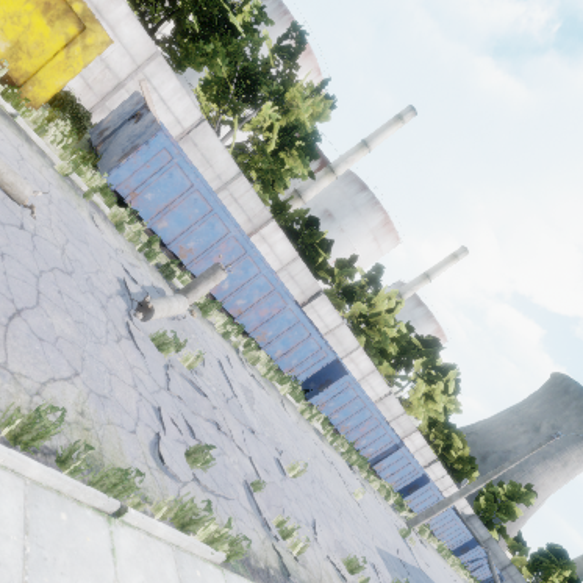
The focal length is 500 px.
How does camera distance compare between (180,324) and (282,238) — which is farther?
(282,238)

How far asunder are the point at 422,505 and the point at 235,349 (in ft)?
74.0

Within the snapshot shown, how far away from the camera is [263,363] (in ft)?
57.0

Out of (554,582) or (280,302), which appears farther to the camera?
(554,582)

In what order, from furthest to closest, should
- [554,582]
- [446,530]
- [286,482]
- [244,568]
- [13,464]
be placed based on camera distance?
[554,582]
[446,530]
[286,482]
[244,568]
[13,464]

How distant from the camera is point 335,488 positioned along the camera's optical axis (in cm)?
1544

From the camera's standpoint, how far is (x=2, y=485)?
3524 mm

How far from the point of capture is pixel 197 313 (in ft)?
45.6

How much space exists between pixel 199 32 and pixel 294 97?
625cm

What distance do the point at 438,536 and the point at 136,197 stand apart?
33115 mm

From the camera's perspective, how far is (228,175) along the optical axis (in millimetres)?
22327

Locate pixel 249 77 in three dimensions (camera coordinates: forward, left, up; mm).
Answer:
(24933, 2176, 10180)

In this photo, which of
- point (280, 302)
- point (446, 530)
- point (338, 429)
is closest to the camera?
point (280, 302)

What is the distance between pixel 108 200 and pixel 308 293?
16.6 meters

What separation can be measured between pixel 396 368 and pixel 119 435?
3979cm

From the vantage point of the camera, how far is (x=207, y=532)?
5.62m

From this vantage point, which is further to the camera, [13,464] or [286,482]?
[286,482]

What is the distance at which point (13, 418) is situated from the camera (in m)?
4.14

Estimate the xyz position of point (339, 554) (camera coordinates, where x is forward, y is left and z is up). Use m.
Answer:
(10.95, -1.06, -5.91)

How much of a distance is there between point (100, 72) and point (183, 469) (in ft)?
54.8

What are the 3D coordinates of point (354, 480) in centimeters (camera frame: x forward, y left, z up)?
(2000, -244, -768)

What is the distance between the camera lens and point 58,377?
526cm

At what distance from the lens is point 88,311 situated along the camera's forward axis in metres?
7.21
